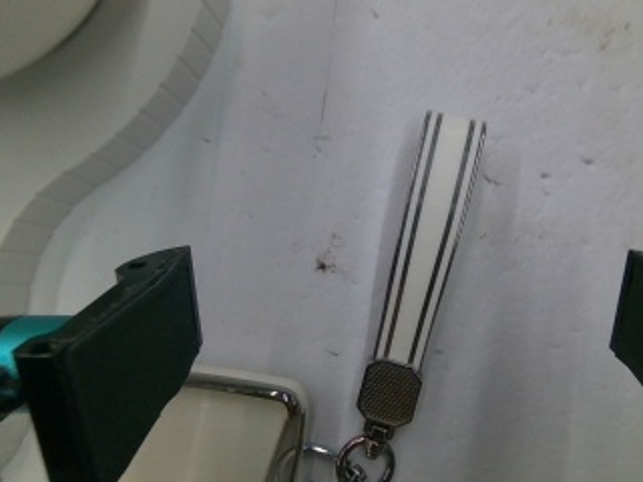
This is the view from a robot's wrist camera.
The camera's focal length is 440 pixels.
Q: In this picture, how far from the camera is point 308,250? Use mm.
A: 137
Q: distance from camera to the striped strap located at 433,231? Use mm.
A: 117
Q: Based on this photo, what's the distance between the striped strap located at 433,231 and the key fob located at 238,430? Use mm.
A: 82
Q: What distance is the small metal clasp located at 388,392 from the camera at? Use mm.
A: 119
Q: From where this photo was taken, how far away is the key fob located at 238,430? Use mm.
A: 131
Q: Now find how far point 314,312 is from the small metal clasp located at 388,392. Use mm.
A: 32
